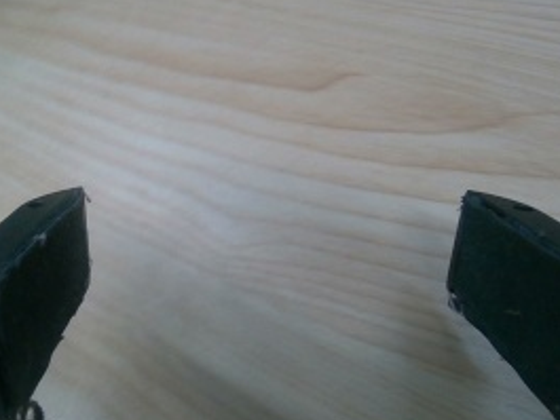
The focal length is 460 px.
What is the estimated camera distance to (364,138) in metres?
0.14

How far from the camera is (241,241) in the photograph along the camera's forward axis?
0.13 meters

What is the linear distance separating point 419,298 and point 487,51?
96mm

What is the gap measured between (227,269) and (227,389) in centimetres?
3.0

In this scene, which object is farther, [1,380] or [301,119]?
[301,119]

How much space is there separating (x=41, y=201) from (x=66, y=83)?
101mm

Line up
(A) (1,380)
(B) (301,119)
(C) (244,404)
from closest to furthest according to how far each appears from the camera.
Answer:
1. (A) (1,380)
2. (C) (244,404)
3. (B) (301,119)

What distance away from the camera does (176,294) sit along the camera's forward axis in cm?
11.9

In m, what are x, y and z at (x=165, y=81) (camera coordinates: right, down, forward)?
(-0.042, -0.047, 0.163)

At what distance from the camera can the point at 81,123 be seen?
0.15 m

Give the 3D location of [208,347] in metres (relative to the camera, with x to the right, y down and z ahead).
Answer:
(-0.018, 0.033, 0.111)

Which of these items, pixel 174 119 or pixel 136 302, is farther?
pixel 174 119

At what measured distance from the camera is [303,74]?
6.33 inches

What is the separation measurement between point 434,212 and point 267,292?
50 mm

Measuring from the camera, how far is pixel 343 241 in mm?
126

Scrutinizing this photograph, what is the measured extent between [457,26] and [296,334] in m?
0.13

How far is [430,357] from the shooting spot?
0.358 ft

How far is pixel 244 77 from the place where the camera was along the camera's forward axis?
0.16 meters

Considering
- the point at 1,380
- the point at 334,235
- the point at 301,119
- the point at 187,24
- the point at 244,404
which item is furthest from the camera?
the point at 187,24

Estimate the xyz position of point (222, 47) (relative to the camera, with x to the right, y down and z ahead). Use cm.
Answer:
(-2.2, -6.2, 17.2)

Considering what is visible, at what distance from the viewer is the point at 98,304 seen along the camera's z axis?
0.12 metres

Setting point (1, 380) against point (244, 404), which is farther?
point (244, 404)

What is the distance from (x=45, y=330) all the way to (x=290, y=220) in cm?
7.2
